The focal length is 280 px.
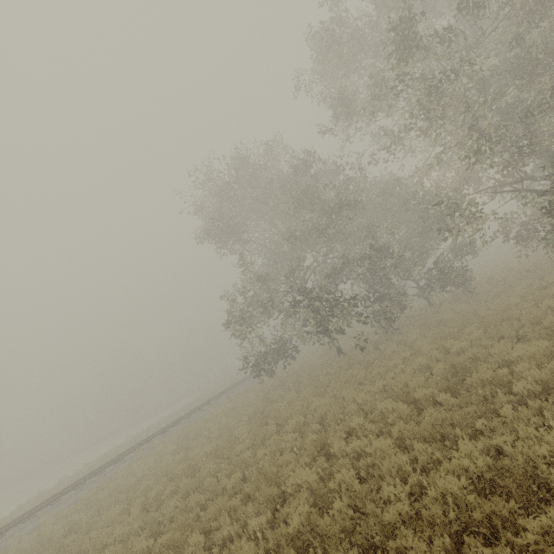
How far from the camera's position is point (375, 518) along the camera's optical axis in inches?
177

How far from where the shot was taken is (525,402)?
6.19 metres

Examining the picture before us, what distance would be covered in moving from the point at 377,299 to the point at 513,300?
6799 millimetres

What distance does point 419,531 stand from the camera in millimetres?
4492

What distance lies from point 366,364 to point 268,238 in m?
12.5

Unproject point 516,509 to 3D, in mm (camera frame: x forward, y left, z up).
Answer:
(3557, -3073, -2984)

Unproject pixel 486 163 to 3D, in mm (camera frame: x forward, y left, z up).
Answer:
(9008, -6826, 3702)

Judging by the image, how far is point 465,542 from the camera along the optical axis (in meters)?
3.80

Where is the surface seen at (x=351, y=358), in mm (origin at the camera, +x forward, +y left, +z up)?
(16438, -4392, -4854)

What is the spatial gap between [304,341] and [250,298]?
16.9 feet

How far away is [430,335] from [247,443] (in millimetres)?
10548

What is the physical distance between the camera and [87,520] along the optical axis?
1148 cm

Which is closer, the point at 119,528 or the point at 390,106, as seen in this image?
the point at 119,528

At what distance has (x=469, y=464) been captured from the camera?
4598 mm

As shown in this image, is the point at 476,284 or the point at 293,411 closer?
the point at 293,411

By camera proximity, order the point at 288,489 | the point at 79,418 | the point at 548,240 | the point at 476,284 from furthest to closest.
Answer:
the point at 79,418 → the point at 476,284 → the point at 548,240 → the point at 288,489

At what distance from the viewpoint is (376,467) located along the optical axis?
5746 mm

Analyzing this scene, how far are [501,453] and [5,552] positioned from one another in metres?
20.1

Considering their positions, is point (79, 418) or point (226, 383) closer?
point (226, 383)

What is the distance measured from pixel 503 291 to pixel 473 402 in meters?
13.8

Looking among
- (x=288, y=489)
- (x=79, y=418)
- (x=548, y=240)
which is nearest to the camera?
(x=288, y=489)

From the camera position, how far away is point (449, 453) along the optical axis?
18.0 feet

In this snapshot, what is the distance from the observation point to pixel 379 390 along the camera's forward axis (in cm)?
1018
